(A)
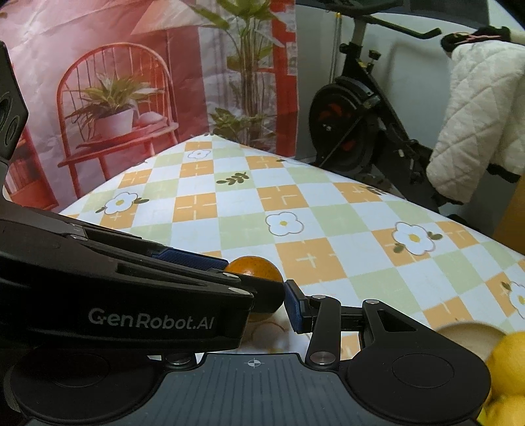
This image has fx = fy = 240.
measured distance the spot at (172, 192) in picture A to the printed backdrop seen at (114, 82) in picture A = 0.590 m
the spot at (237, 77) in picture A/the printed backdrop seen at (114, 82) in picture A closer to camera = the printed backdrop seen at (114, 82) in picture A
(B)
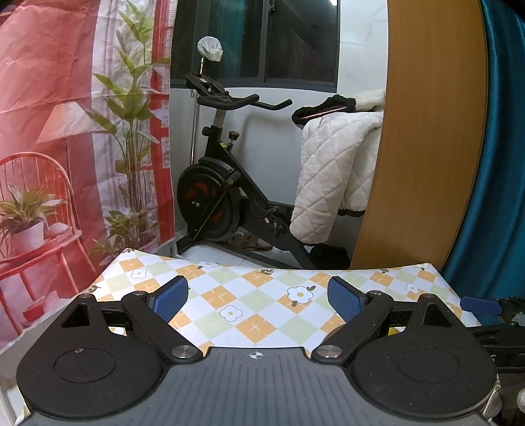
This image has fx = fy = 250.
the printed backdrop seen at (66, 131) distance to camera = 0.590 m
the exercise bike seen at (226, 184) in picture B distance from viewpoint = 1.228 m
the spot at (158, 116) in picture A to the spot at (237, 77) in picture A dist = 0.313 m
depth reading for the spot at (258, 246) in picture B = 1.521 m
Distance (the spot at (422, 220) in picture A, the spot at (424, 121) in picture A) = 0.977 m
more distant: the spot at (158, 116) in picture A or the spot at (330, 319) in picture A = the spot at (158, 116) in picture A
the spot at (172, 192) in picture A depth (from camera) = 0.332 m
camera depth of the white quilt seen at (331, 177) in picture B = 0.804 m
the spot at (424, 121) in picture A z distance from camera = 0.861 m
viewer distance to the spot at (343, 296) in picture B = 0.117 m
